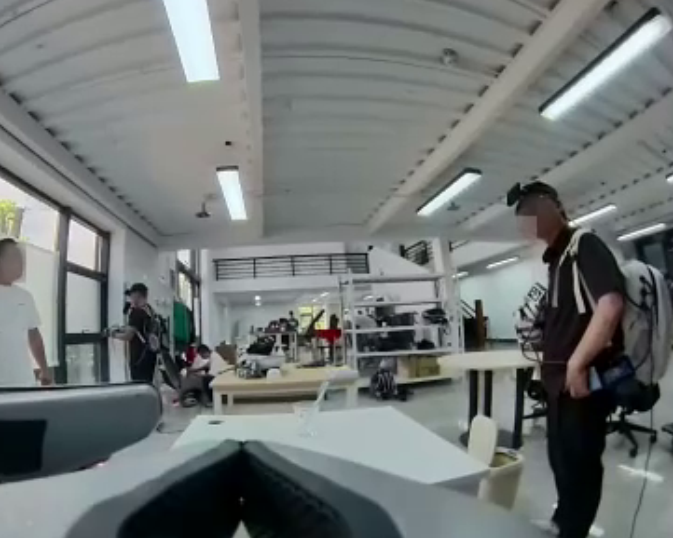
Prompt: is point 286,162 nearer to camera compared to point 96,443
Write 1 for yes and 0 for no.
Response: 0

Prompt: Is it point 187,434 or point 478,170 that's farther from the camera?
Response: point 478,170

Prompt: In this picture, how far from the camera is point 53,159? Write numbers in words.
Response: one hundred fifty-five centimetres

